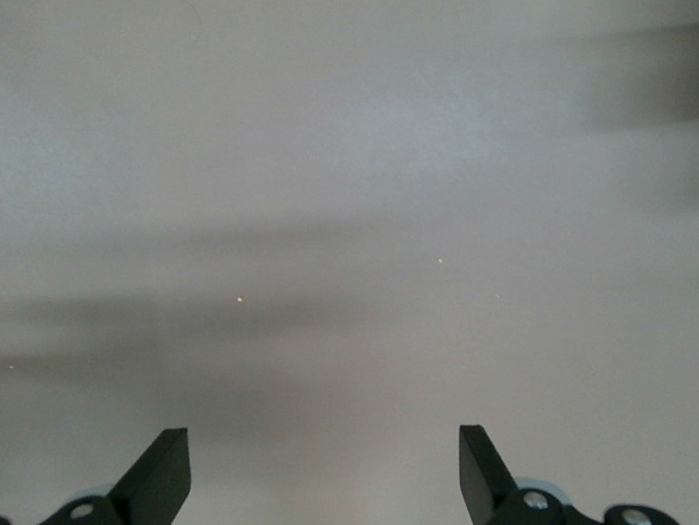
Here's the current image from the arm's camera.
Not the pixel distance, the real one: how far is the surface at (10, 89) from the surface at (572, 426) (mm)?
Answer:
Approximately 781 millimeters.
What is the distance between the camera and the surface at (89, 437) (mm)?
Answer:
Roughly 600 millimeters from the viewpoint.
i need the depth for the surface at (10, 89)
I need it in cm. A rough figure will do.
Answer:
The camera is 52 centimeters from the surface at (10, 89).
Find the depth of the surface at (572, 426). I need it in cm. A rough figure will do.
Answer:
Somewhere near 57 centimeters.
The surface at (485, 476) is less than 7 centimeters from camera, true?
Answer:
no
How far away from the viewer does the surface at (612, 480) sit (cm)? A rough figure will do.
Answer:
The camera is 58 centimeters from the surface at (612, 480).
